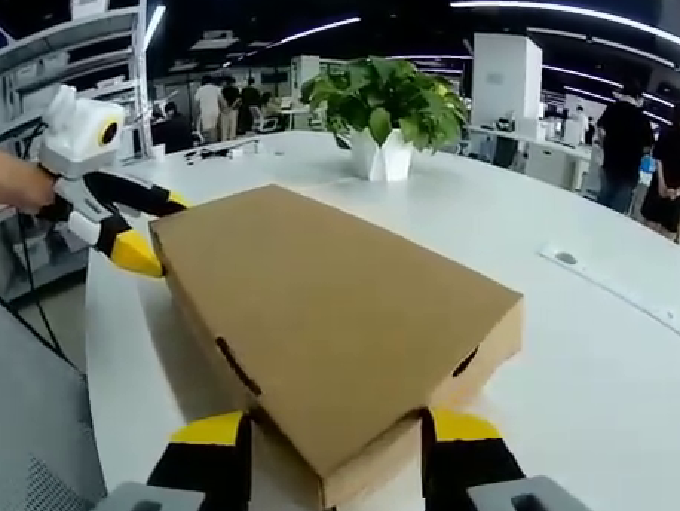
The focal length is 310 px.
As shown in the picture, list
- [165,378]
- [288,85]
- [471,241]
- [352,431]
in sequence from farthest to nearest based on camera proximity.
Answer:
[288,85] > [471,241] > [165,378] > [352,431]

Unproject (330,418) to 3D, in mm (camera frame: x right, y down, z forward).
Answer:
(-3, 54, 94)

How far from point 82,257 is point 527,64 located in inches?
251.06

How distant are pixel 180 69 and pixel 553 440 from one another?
7385mm

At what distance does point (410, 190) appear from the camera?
2.156 ft

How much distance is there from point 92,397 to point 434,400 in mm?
267

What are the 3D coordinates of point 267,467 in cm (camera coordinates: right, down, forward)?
(-4.5, 13.1, 15.9)

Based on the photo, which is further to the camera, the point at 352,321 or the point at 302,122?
the point at 302,122

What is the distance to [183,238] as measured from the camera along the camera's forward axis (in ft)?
0.755

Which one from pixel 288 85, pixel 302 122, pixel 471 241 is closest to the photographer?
pixel 471 241

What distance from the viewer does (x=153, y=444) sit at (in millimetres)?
161

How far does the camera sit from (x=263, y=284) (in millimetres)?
166

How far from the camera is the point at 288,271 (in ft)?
0.584

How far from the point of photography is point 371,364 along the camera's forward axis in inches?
4.54

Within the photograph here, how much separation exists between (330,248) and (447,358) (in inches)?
4.21

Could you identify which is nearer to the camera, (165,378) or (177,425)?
(177,425)

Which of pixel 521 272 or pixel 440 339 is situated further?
pixel 521 272

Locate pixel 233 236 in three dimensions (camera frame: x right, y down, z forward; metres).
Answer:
(-0.079, -0.015, 0.223)

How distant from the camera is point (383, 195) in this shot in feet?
2.060

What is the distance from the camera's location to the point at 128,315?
0.285m

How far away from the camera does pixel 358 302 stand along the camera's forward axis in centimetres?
15.1

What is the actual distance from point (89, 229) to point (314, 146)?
1130 millimetres

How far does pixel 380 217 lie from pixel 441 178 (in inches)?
13.61
